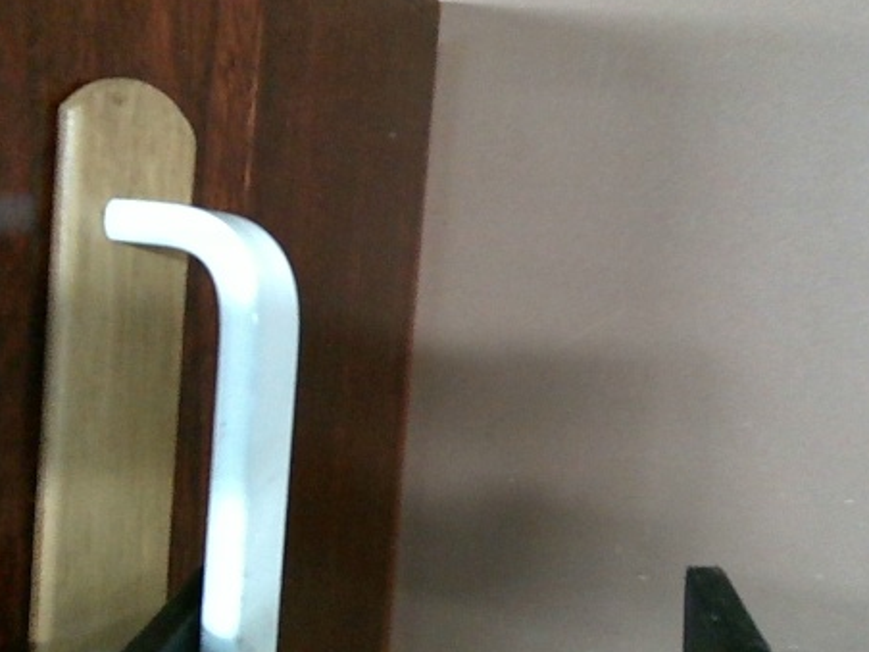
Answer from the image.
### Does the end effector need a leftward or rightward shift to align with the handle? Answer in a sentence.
I'm going with left.

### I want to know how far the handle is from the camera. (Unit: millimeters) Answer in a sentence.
The depth is 123 mm.

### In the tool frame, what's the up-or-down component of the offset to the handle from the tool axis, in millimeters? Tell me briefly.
72 mm up in the tool frame.

